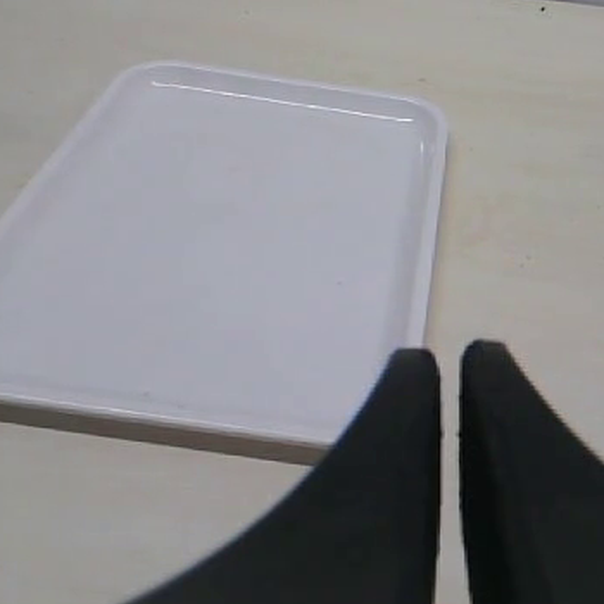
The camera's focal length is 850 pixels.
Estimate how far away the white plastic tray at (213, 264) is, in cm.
38.9
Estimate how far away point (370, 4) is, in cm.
65.6
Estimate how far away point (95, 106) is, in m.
0.48
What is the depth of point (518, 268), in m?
0.42
